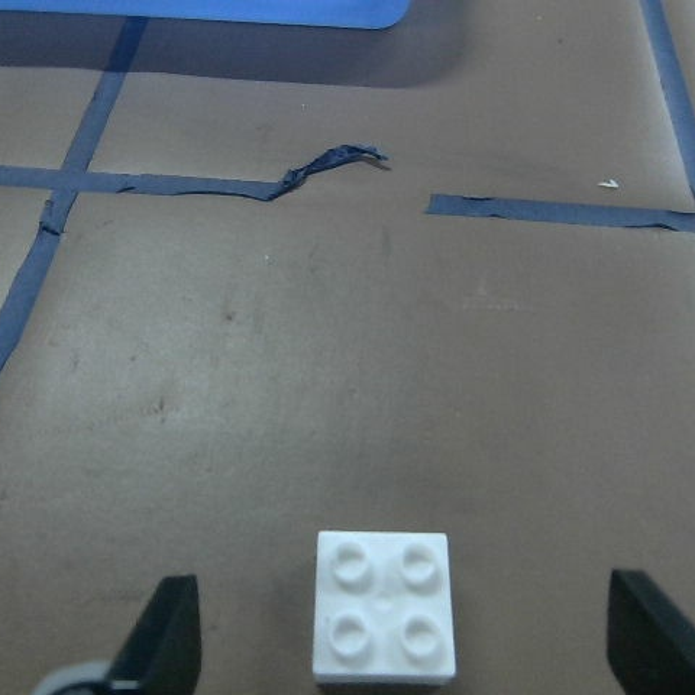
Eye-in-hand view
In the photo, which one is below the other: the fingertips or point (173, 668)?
Point (173, 668) appears below the fingertips in the photo.
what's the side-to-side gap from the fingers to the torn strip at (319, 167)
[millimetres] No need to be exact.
My estimate is 24 mm left.
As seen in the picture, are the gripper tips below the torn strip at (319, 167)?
Yes.
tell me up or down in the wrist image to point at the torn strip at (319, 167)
It's up.
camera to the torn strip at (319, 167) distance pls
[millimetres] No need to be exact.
Roughly 257 mm from the viewpoint.
